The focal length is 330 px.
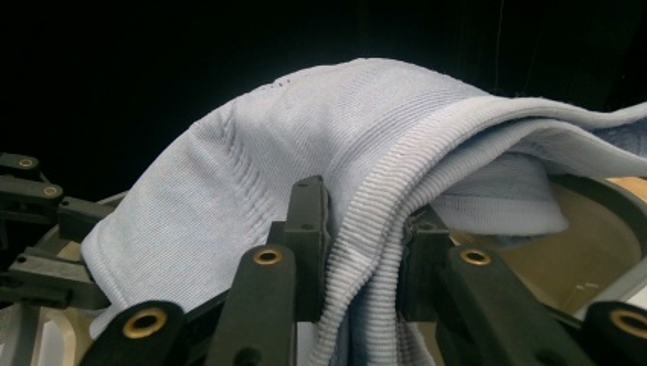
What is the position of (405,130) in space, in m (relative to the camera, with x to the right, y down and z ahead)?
(0.021, -0.013, 0.084)

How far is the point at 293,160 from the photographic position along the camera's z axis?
0.116 m

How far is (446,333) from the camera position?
68mm

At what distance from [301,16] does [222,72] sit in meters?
0.269

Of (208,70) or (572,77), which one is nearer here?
(208,70)

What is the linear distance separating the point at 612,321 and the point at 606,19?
129.2cm

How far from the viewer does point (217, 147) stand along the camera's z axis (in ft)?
0.500

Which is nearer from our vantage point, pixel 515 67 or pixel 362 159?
pixel 362 159

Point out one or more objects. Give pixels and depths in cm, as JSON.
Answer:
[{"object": "ribbed hem", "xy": [374, 229], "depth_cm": 7.5}]

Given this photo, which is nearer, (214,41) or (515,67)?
(214,41)

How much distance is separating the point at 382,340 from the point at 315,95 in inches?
3.16

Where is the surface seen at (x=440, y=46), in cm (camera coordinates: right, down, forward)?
(40.7, -47.4, 114.7)

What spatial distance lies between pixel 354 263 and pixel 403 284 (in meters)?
0.013

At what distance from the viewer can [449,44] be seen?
1.134 m

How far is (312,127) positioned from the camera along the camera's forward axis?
10.7 centimetres

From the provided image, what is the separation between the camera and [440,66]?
46.81 inches

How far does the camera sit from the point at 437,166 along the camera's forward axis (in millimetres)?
79

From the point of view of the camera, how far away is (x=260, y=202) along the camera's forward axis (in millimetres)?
138
